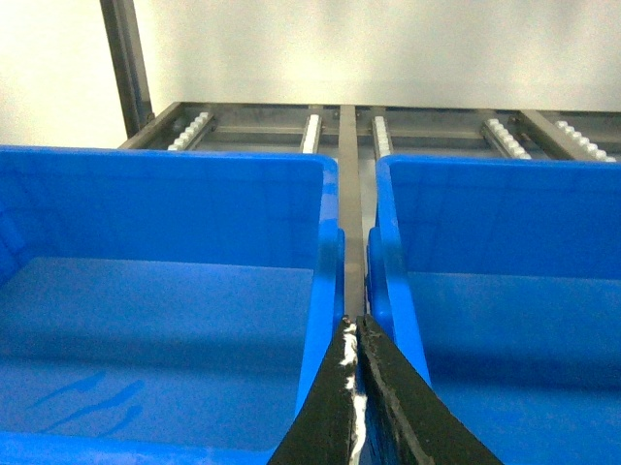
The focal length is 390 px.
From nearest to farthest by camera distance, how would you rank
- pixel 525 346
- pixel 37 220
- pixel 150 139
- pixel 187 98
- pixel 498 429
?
pixel 498 429 → pixel 525 346 → pixel 37 220 → pixel 150 139 → pixel 187 98

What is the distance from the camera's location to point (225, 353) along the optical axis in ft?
1.346

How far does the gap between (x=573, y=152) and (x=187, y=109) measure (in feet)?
3.070

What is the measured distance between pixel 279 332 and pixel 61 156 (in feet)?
1.025

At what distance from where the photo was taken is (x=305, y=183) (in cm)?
42.5

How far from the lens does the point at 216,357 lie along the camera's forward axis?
0.405 m

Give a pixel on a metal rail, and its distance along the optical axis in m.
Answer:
(351, 194), 0.644 m

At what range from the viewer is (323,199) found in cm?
35.2

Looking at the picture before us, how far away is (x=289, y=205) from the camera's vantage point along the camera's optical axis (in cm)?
44.4

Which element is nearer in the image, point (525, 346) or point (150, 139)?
point (525, 346)

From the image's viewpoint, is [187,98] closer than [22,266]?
No

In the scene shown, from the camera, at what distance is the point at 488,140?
100.7cm

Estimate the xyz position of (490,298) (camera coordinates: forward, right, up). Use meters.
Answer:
(0.469, 0.205, -0.070)

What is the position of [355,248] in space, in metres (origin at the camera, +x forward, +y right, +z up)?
(0.511, 0.046, -0.009)

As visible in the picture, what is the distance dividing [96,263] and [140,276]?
0.228 feet

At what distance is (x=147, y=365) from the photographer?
1.311 feet

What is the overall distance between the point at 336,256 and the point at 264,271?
226 millimetres

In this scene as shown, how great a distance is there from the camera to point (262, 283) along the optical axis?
1.585 ft
